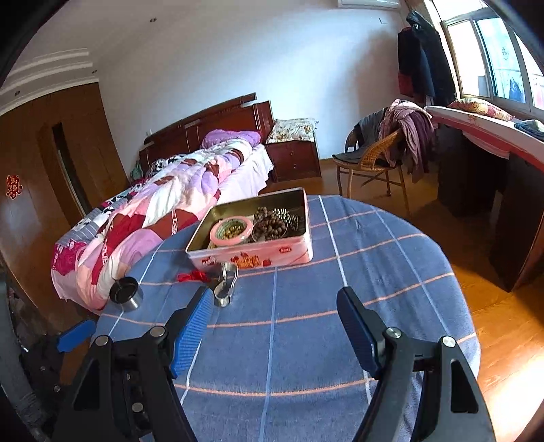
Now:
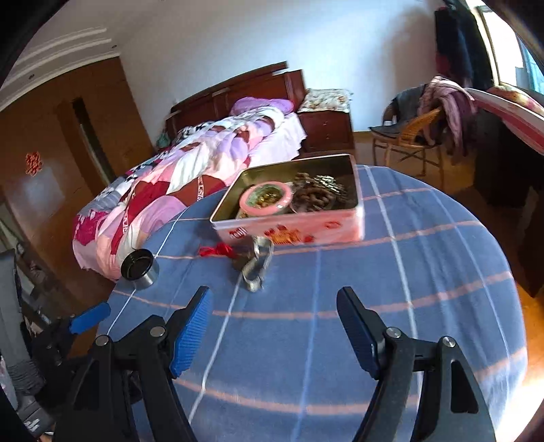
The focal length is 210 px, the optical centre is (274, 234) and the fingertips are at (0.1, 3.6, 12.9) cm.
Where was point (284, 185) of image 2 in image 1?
[246, 219]
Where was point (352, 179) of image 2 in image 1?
[303, 210]
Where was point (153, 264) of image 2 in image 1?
[137, 290]
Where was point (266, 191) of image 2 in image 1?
[231, 224]
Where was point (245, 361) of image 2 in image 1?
[220, 362]
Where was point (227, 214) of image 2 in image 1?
[200, 245]
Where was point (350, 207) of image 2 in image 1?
[302, 234]
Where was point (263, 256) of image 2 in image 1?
[231, 279]
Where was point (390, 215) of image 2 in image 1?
[336, 237]
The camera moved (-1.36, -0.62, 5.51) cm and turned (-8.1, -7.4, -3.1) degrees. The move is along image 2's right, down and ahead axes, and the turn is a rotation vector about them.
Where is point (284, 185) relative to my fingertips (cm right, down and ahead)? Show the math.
Same point in image 1: (246, 219)
Lens distortion: small
Without the rotation = (246, 219) rotated by (8.1, 7.4, 3.1) degrees = (275, 188)
Disparity in x = 275 − 284 = -9 px, too small to triangulate
Depth ≈ 31.3 cm
Right of the camera = (x − centre x) × depth / focal length = (284 − 274) × 31.3 / 210 = 1.5 cm
Down from the camera = (y − centre y) × depth / focal length = (185 − 234) × 31.3 / 210 = -7.3 cm
From the fingertips = (right, down, depth) − fingertips = (1.5, -7.3, 31.3) − (0.1, 3.6, 12.9) = (1.4, -10.9, 18.4) cm
Between the fingers? no
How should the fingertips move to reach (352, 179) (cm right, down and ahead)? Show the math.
Same point in image 1: (303, 210)
Lens distortion: too large to triangulate
Depth ≈ 32.0 cm
Right of the camera ≈ 12.8 cm
Down from the camera ≈ -9.1 cm
From the fingertips = (right, down, depth) − fingertips = (12.8, -9.1, 32.0) − (0.1, 3.6, 12.9) = (12.7, -12.7, 19.1) cm
Between the fingers? no
